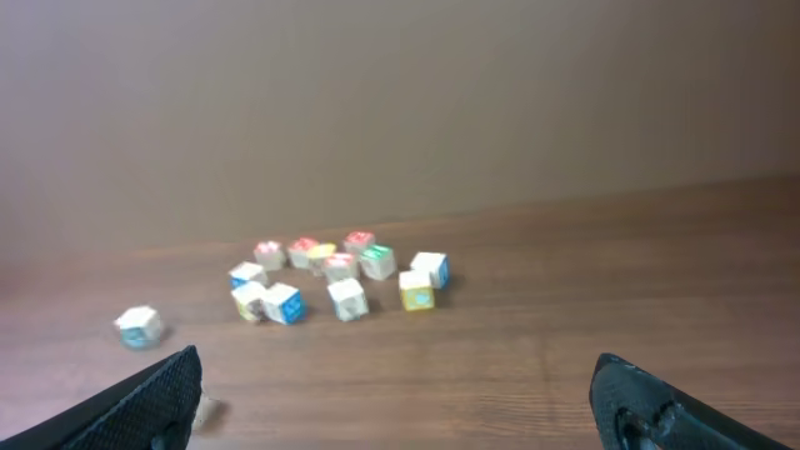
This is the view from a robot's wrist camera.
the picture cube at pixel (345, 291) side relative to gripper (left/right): left
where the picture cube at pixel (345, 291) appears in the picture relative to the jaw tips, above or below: above
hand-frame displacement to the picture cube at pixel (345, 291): 5.6 cm to the left, 17.4 cm down, 29.2 cm forward
